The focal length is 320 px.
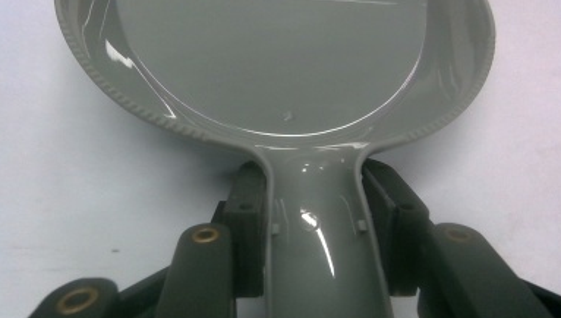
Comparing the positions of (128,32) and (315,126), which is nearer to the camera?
(315,126)

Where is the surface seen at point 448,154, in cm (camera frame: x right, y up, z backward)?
(7.4, 0.2, -13.9)

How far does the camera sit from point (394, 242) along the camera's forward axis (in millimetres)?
73

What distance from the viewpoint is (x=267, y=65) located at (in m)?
0.146

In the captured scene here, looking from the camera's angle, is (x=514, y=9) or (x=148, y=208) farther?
(x=514, y=9)

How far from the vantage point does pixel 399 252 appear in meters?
0.073

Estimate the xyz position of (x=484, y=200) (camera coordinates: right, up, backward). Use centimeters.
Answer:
(8.4, -1.7, -13.0)

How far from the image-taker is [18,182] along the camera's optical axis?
125mm

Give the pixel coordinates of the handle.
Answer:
(317, 258)

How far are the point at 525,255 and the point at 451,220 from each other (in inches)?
1.16

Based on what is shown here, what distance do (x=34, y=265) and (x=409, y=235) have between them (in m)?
0.124

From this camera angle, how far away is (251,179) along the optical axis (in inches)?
3.37

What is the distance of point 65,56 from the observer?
154mm

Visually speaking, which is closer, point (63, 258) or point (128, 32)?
point (63, 258)

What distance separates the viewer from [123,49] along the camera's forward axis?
0.141m

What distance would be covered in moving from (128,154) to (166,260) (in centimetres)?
4.8

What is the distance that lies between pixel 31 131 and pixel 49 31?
59mm

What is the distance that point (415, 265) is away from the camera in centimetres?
7.3
